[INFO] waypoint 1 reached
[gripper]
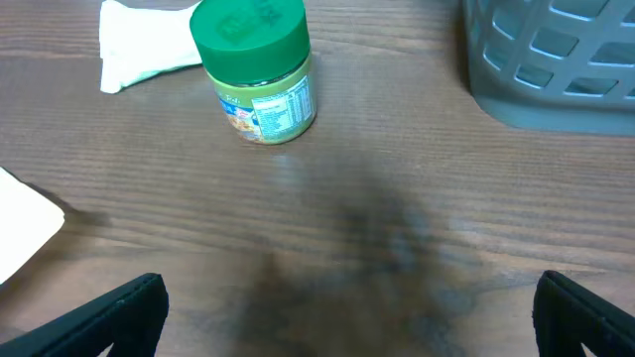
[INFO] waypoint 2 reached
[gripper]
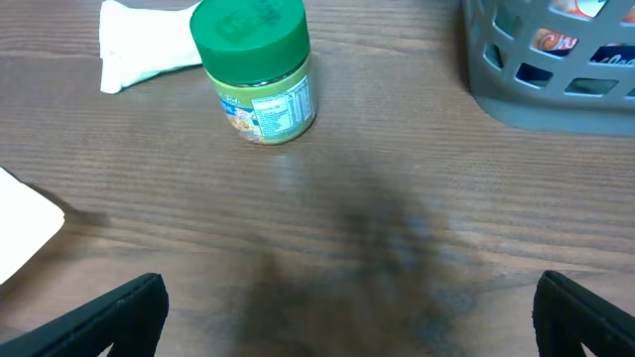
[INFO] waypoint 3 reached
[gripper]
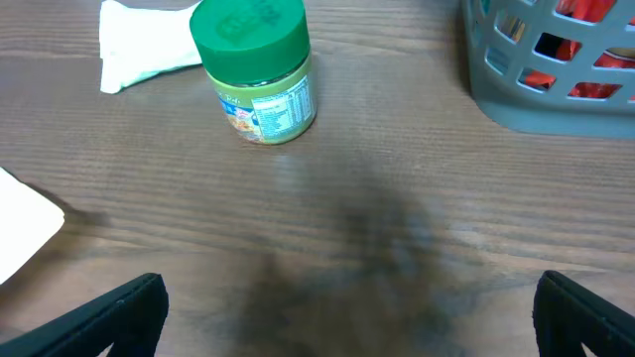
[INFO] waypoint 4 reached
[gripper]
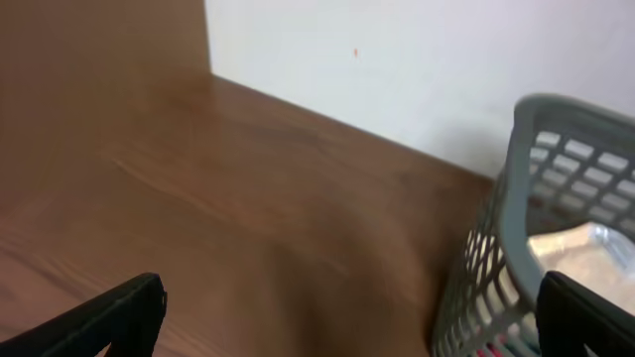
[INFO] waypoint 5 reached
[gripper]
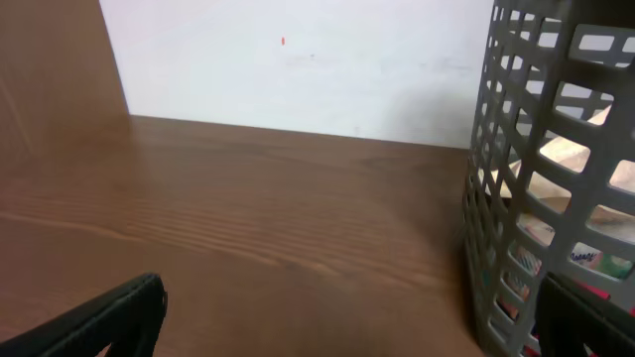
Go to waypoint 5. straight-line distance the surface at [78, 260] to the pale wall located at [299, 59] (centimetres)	44.1
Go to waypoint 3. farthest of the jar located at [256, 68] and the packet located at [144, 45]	packet
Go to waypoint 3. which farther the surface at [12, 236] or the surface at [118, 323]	surface at [12, 236]
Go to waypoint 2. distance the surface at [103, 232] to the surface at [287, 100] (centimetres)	14.7
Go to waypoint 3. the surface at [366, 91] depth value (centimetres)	25.8
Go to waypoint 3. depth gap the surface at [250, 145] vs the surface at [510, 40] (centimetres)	6.2
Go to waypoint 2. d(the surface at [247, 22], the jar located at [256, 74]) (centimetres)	3.0
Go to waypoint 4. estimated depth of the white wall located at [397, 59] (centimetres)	60.3
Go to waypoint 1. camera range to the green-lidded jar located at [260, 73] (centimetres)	18.2
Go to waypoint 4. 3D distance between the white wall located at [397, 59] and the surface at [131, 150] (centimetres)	52.5
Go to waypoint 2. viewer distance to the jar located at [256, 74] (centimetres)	18.1
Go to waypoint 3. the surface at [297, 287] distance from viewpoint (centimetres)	18.3
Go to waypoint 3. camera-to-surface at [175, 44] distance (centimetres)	27.2
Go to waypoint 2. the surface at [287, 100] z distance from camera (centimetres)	20.3
